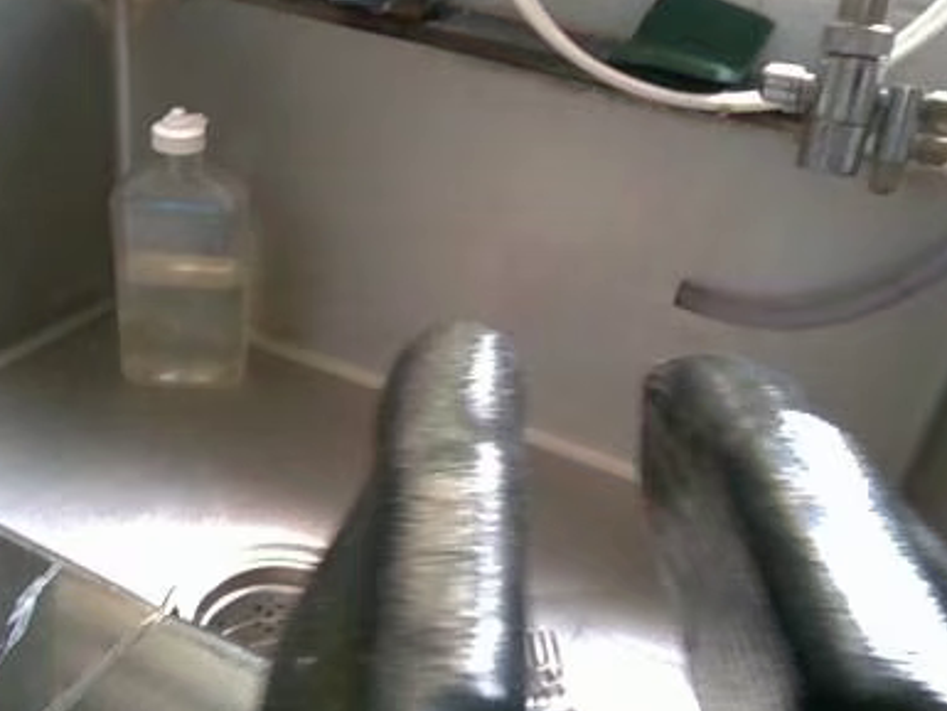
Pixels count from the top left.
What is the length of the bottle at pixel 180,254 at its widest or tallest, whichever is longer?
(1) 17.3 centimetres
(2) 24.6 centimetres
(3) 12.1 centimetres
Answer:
1
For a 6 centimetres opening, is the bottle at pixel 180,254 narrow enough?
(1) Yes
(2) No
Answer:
2
